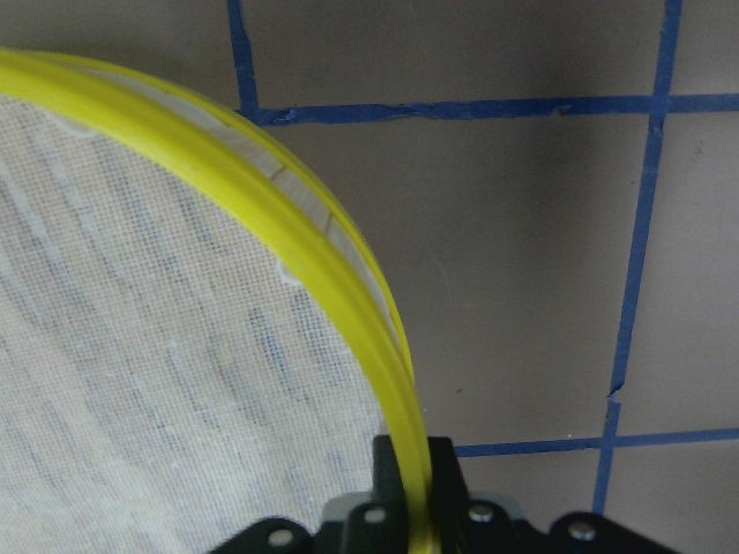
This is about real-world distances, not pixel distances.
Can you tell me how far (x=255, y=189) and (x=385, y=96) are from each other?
0.720 ft

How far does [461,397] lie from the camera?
0.377 meters

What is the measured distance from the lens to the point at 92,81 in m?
0.097

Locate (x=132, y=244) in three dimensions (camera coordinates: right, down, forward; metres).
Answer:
(-0.064, -0.008, 0.140)

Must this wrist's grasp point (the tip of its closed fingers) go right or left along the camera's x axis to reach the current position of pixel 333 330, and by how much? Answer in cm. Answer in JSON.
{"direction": "left", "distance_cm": 2.2}

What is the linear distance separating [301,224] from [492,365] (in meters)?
0.289

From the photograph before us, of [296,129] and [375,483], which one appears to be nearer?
[375,483]

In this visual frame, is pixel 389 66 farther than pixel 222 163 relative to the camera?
Yes

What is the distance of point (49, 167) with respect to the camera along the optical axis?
0.433 ft

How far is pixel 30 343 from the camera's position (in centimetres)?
15.2

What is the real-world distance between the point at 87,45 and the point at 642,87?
310mm

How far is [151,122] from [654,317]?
1.166 ft

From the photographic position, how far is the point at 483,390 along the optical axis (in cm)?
37.6

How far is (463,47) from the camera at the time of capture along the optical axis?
0.295 m

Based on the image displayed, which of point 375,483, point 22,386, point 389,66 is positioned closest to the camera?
point 375,483

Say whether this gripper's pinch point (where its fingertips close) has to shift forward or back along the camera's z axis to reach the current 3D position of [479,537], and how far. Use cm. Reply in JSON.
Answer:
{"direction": "back", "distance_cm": 5.4}

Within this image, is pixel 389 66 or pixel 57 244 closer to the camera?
pixel 57 244

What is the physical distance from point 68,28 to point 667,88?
335mm

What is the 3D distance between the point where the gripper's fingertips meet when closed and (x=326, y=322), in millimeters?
55

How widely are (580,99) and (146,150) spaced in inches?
10.90

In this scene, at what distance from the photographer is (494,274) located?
0.345 metres

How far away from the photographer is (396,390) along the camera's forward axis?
11.8cm

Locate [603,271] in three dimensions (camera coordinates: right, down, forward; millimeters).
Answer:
(148, -1, 348)

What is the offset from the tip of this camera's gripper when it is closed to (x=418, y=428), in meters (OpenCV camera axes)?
(-0.001, -0.024, -0.036)

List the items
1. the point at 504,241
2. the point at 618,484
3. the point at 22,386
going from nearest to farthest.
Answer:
the point at 22,386
the point at 504,241
the point at 618,484

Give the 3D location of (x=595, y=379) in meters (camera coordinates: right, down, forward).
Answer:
(0.155, 0.075, 0.377)

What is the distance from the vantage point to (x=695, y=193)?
332mm
